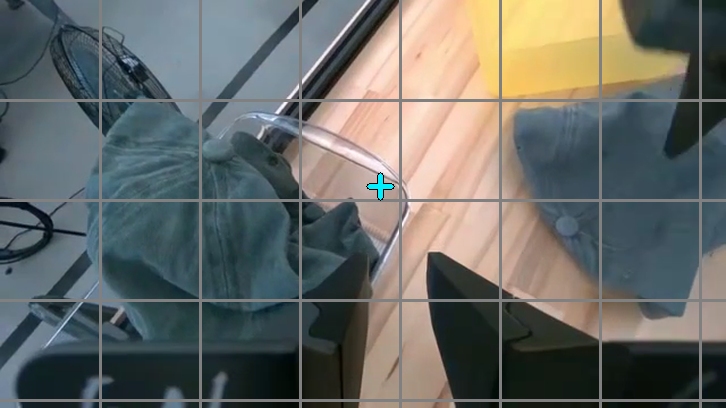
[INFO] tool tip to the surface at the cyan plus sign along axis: 24 cm
